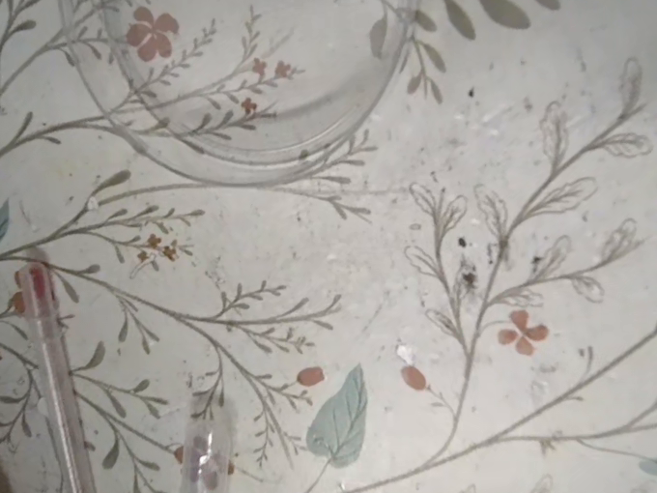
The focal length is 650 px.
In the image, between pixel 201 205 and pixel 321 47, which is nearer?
pixel 321 47

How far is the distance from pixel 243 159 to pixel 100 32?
0.052m

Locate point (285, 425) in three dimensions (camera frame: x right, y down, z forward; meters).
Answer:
(-0.014, 0.052, 0.203)

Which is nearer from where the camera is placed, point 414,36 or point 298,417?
point 414,36

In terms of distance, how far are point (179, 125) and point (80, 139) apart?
32 millimetres

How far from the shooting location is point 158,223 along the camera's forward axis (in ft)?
0.636

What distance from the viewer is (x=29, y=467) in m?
0.231

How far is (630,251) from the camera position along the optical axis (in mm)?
166

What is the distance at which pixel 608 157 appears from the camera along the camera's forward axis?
6.34 inches

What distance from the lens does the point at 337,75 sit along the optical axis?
6.70 inches

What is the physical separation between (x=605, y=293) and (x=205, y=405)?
123 millimetres

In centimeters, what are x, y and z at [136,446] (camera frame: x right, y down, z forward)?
(-6.4, 6.2, 21.8)

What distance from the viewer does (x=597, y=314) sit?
0.173 metres

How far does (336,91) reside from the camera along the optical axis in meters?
0.171

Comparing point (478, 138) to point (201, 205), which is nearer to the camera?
point (478, 138)

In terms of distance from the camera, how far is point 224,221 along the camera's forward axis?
0.189 meters

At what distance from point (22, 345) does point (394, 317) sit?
4.93 inches
